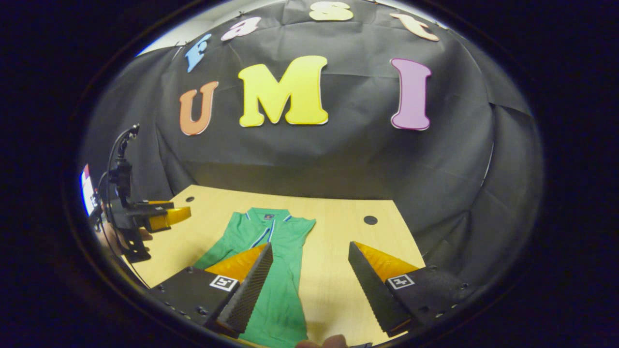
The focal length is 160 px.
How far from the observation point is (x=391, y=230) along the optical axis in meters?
0.459

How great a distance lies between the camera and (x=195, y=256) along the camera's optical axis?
1.009ft

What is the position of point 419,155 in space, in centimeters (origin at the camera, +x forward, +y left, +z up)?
(46.8, -40.5, 9.7)

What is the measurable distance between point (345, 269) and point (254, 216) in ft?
1.246

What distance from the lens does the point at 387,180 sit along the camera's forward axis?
0.572 metres

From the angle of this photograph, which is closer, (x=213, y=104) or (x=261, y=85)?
(x=261, y=85)

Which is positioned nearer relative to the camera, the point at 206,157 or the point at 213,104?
the point at 213,104

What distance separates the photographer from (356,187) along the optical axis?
2.022 ft

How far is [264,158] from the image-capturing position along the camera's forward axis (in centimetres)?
58.0

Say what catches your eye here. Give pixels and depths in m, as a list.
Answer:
- bare table (338, 232): 0.473 m

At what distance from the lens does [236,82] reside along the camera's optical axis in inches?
18.45

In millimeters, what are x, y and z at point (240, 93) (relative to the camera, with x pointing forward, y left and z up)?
(485, 279, 388)

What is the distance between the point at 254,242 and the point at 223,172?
42.9 centimetres

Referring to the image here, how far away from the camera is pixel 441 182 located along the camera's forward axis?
472 mm

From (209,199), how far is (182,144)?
1.277 feet

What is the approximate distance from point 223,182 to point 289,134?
0.455 metres

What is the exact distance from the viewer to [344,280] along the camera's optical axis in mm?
294

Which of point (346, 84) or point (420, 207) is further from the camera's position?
point (420, 207)
